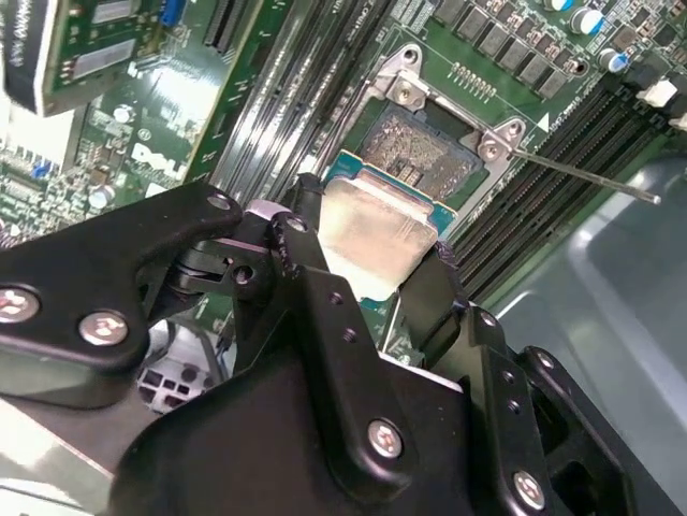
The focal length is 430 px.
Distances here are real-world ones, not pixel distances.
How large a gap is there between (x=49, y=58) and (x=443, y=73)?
13.5 centimetres

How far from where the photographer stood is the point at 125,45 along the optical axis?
137mm

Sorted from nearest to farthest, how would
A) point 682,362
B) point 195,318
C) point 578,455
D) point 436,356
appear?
point 578,455, point 436,356, point 682,362, point 195,318

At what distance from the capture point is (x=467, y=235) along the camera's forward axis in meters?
0.215

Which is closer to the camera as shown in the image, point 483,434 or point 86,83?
point 483,434

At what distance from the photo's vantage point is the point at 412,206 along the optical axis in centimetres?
14.1

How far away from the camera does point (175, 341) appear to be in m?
0.285

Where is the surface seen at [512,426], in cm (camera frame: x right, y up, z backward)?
(3.2, -3.2, -7.9)

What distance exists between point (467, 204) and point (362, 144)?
6.0 centimetres

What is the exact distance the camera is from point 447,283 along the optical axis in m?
0.134

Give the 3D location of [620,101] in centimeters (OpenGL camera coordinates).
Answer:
(11.4, 6.3, -17.2)

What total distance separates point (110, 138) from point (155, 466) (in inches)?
7.08

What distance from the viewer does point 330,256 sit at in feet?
0.490

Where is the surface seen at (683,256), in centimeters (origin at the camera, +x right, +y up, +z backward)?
(13.5, 0.0, -16.6)

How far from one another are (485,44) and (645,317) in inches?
4.88

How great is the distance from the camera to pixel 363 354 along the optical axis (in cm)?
7.6

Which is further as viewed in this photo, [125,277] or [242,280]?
[242,280]

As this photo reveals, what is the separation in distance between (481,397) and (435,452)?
0.018 meters

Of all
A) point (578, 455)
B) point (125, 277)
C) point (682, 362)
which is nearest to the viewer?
point (125, 277)

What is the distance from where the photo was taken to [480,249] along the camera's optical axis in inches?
8.66

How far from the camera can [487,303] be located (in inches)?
9.48

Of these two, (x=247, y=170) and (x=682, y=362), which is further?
(x=247, y=170)

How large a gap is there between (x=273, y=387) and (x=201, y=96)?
15.0cm
